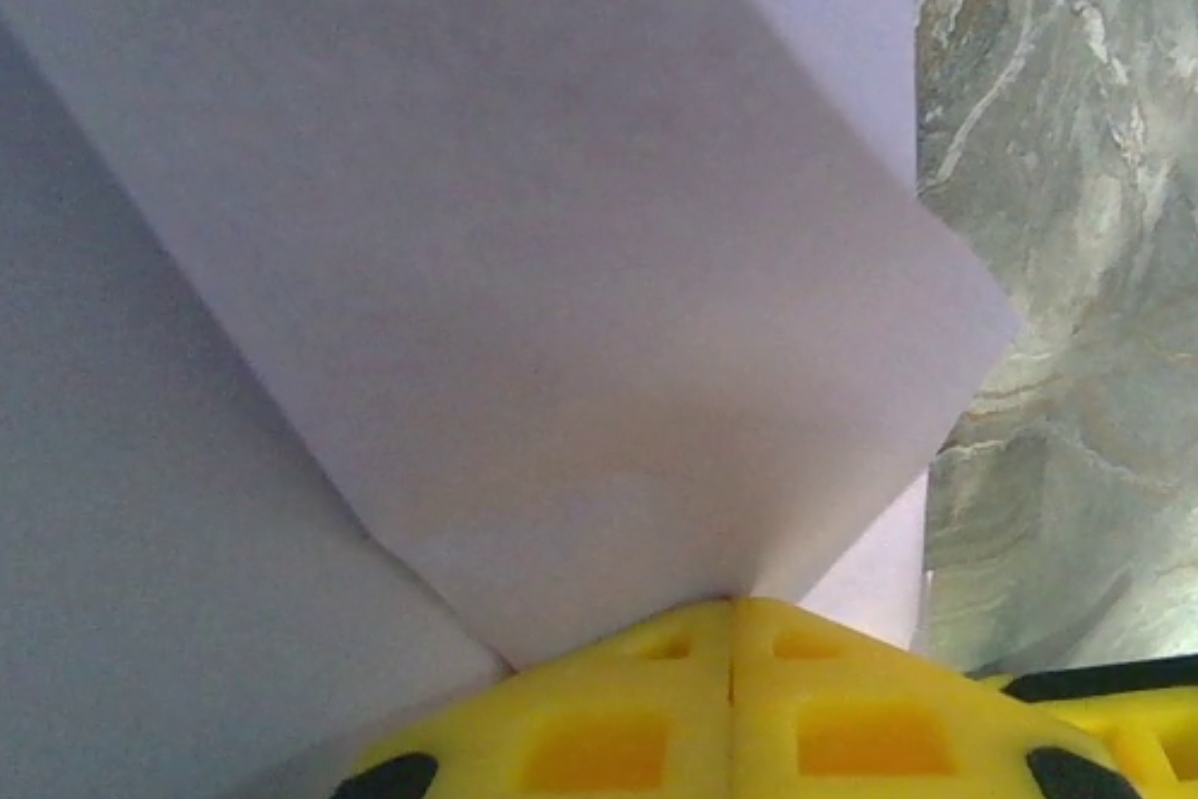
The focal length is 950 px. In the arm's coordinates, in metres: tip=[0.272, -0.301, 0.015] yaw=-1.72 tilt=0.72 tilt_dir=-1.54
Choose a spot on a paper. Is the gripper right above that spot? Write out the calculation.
Paper: at (578, 282)
Spot straight below the gripper: (712, 644)
Error right in the picture ≈ -0.015 m
Error up in the picture ≈ 0.041 m
Picture right, in the arm's axes = (cos(yaw), sin(yaw)) = (cos(-1.72), sin(-1.72)) = (-0.149, -0.989)
Picture up, in the arm's axes = (-sin(yaw), cos(yaw)) = (0.989, -0.149)
Move = error right * picture right + error up * picture up = -0.015 * (-0.149, -0.989) + 0.041 * (0.989, -0.149) = (0.043, 0.009) m
New position = tip + move = (0.272, -0.301) + (0.043, 0.009) = (0.315, -0.292) m
Length of the move = sqrt(0.043^2 + 0.009^2) = 0.044 m
Lined up (within 0.02 m)? 0.044 >= 0.02, so no
